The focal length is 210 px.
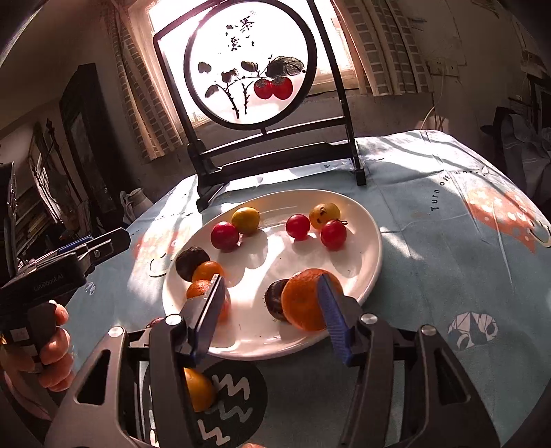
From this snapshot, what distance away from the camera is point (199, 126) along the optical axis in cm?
105.2

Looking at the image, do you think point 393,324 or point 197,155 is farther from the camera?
point 197,155

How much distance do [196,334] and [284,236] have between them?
0.22 m

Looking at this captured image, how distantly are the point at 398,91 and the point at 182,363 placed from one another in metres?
0.93

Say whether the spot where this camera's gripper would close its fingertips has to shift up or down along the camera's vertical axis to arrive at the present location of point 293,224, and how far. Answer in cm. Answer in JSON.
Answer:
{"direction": "up", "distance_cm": 3.6}

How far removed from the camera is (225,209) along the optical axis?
0.40m

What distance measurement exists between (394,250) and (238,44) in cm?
43.9

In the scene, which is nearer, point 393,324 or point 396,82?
point 393,324

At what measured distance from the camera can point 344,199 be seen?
0.870 ft

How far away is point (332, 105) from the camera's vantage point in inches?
33.53

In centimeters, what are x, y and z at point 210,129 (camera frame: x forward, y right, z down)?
(105.1, -34.6, -52.8)

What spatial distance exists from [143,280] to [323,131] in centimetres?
93.1

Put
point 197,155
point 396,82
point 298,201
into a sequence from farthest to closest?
point 396,82 > point 197,155 > point 298,201

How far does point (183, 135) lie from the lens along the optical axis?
43.57 inches

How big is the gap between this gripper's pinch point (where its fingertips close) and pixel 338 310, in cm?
5.5

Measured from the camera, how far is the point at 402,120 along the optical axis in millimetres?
769

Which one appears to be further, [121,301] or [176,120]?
[176,120]

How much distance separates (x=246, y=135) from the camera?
3.394 feet

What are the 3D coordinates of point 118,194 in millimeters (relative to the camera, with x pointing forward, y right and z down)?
(1320, -1196, -232)

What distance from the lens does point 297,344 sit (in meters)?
0.13

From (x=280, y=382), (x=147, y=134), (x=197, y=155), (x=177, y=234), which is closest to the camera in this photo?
(x=280, y=382)

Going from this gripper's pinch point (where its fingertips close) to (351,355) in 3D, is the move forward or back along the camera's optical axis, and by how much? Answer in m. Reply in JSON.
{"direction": "back", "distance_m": 0.071}

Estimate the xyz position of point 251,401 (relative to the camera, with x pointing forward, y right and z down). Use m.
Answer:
(0.127, -0.018, 0.142)

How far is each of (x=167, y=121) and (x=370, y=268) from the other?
122.9 centimetres

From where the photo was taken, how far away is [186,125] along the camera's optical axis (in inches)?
16.64

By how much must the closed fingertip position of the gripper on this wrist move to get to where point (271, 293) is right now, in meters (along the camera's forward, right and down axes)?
(0.054, -0.002, 0.024)

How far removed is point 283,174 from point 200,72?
316mm
